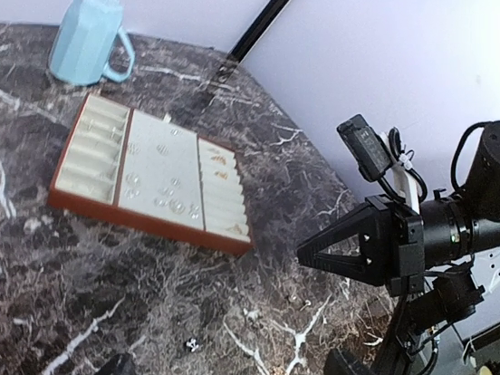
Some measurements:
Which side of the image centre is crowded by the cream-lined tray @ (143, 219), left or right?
left
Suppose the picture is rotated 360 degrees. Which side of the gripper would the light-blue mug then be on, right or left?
left
